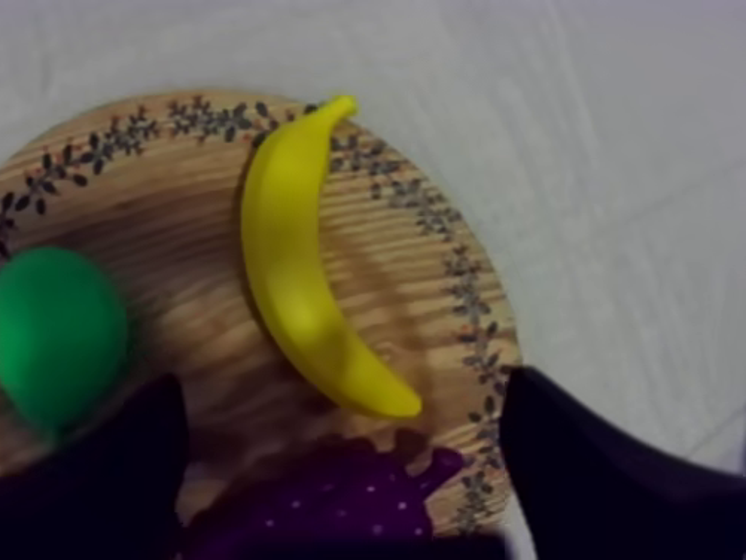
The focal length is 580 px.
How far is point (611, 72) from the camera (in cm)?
34.1
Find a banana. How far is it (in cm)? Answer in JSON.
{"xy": [291, 253], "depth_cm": 24.9}
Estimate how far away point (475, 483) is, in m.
0.296
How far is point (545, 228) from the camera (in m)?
0.320
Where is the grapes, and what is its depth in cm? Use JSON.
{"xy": [337, 511], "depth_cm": 23.9}
